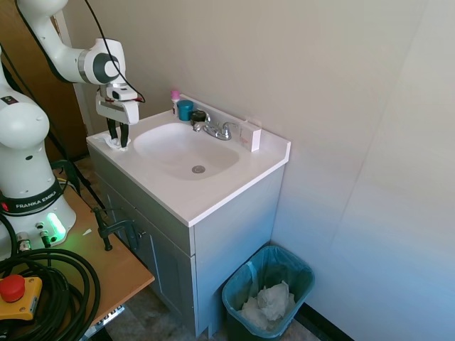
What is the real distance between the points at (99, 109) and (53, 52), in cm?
24.7
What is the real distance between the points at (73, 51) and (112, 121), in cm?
26.3
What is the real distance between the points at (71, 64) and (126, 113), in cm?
19.7
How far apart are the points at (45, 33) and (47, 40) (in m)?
0.02
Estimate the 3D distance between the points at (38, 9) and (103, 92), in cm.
29.4
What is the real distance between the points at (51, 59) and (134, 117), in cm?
26.8
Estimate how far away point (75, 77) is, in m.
0.80
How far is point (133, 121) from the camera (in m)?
0.91
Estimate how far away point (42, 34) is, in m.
0.71
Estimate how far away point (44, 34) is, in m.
0.72
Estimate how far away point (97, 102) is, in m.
0.98
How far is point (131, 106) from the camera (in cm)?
89.4
